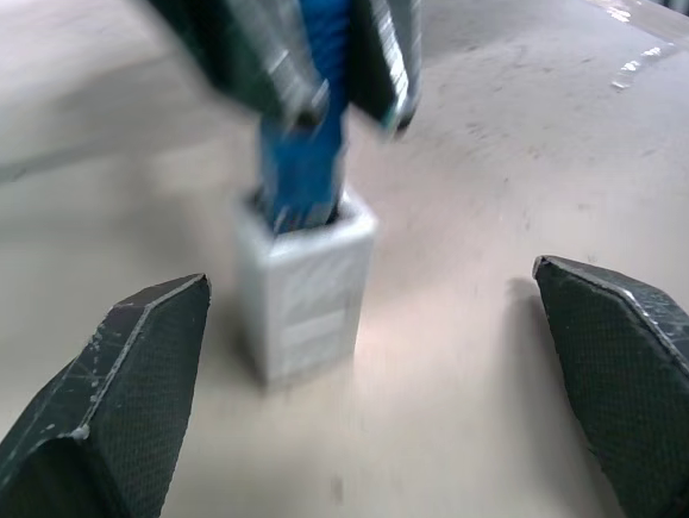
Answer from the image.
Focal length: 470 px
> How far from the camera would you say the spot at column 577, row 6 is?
The camera is 21 centimetres from the spot at column 577, row 6.
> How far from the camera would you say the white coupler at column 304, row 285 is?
The camera is 8 centimetres from the white coupler at column 304, row 285.
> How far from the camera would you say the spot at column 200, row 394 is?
The camera is 9 centimetres from the spot at column 200, row 394.
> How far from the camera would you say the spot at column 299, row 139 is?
The camera is 7 centimetres from the spot at column 299, row 139.
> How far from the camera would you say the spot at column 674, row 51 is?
The camera is 18 centimetres from the spot at column 674, row 51.
